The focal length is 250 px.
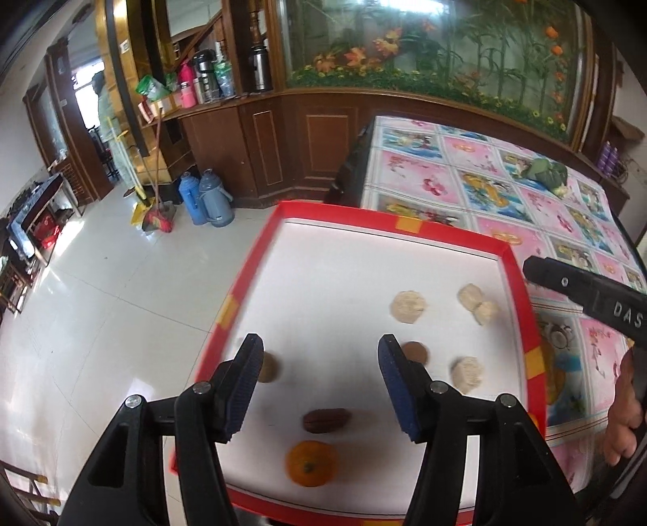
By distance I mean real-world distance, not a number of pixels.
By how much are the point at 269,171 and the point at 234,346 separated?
1433 millimetres

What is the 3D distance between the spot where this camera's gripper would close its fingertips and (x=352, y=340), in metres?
0.061

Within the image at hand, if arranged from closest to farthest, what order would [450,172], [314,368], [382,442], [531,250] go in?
[382,442]
[314,368]
[531,250]
[450,172]

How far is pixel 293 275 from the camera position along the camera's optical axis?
22.4 centimetres

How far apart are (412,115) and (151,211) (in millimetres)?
1870

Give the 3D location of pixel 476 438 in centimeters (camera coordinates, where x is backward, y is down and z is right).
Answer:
(-12.8, 12.2, 11.5)

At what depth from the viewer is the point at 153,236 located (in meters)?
1.528

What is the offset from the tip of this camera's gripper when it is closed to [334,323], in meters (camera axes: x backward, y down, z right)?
(-0.064, 0.004, 0.011)

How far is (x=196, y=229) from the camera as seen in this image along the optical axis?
1.519m

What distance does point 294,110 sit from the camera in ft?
3.750

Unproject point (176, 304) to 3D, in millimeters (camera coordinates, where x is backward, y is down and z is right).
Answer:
(-1152, 163, -761)

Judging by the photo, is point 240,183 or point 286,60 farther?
point 240,183

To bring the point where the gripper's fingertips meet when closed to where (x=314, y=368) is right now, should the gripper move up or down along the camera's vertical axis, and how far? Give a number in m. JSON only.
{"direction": "down", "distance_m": 0.033}

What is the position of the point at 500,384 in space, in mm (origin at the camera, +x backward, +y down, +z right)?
(-153, 92, 150)

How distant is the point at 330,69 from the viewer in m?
0.972

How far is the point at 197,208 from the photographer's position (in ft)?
4.653

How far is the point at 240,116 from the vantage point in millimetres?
1084

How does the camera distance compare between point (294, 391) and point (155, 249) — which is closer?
point (294, 391)

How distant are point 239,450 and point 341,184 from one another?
0.349 m

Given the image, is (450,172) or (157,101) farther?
(157,101)

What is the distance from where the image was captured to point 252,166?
4.388ft

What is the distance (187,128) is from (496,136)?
68.87 inches

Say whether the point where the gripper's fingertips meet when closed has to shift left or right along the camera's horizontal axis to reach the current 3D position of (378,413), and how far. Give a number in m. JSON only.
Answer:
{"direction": "right", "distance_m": 0.039}

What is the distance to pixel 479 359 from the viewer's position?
16.9 cm

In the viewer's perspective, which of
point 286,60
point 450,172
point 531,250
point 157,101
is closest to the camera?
point 531,250

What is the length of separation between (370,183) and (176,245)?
4.963 ft

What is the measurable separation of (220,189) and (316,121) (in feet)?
2.236
